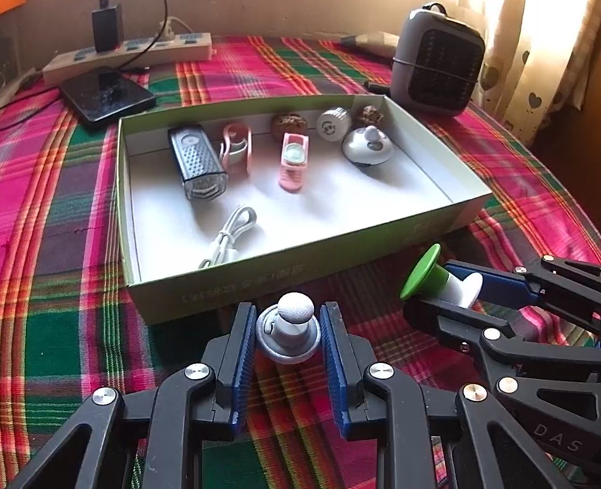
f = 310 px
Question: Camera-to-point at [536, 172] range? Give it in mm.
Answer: 336

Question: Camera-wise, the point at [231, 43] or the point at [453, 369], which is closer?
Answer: point at [453, 369]

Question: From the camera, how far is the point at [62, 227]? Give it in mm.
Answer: 158

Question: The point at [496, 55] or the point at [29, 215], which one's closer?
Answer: point at [29, 215]

